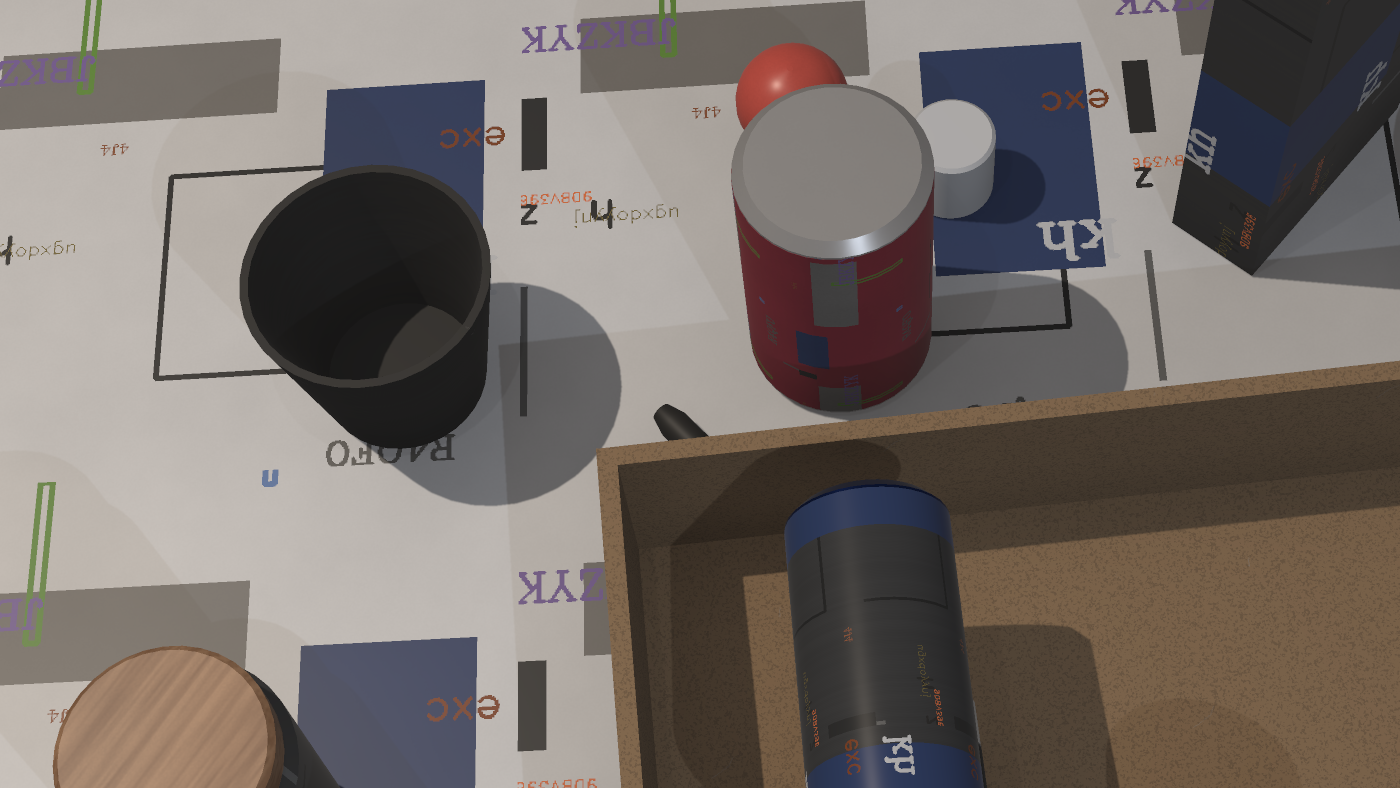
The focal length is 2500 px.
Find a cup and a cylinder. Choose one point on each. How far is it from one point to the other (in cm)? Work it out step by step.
Cup: at (375, 301), depth: about 92.8 cm
Cylinder: at (959, 155), depth: about 90.7 cm
Offset in the image plane: about 22.1 cm
Depth offset = 92.8 - 90.7 = 2.1 cm
Total distance = sqrt(offset in the image plane^2 + depth offset^2) = sqrt(22.1^2 + 2.1^2) = 22.2 cm
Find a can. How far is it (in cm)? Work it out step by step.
Pixel: (836, 245)
Edge pixels: (739, 248), (932, 248)
Span in the image = 932 - 739 = 193 px
Physical span: about 6.4 cm
Depth = focal length * physical span / span in the image = 2500 * 6.4 / 193 = 82.9 cm
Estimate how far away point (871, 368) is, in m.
0.871
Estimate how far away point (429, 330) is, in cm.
92.7
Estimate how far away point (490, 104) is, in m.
0.973
